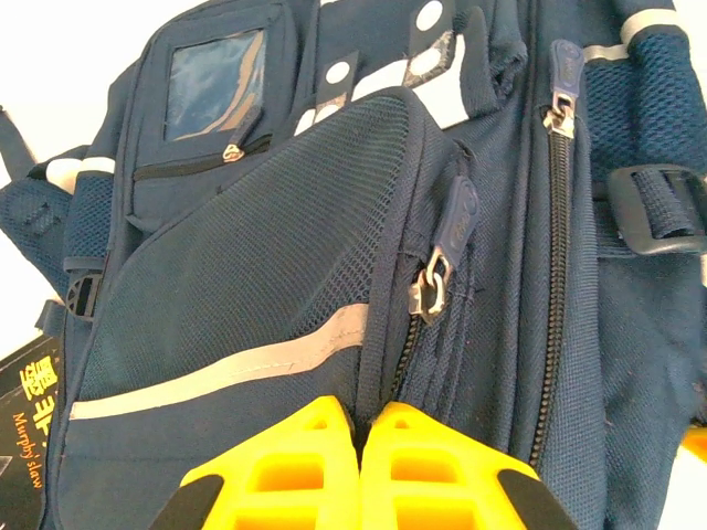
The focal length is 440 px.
What distance separates the surface at (367,263) from the camera (m)? Format: JSON

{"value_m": 0.10}

Pick the nearer of the surface at (371,288) and the surface at (22,298). Format: JSON

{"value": "surface at (371,288)"}

Estimate how far from the lens the surface at (242,486) is. Answer in m. Format: JSON

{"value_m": 0.06}

How much distance separates the camera from the surface at (468,401) (m)? Format: JSON

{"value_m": 0.11}

